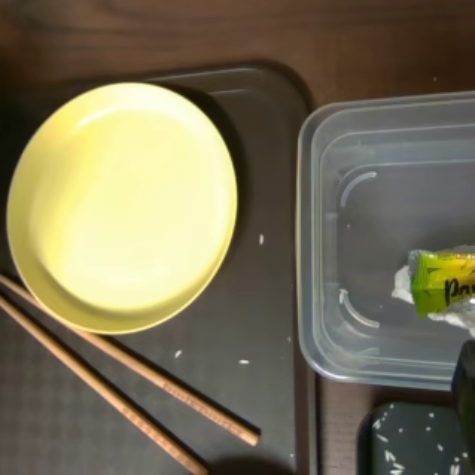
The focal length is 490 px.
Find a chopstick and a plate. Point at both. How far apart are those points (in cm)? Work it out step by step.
Chopstick: pixel (155, 432), depth ≈ 33.8 cm
Plate: pixel (121, 194), depth ≈ 37.6 cm
Offset in the image plane ≈ 17.1 cm
Depth offset = 37.6 - 33.8 = 3.8 cm
Distance = √(offset in the image plane² + depth offset²) = √(17.1² + 3.8²) = 17.5 cm
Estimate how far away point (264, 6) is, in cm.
37.1
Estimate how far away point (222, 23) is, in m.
0.38
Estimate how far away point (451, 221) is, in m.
0.31
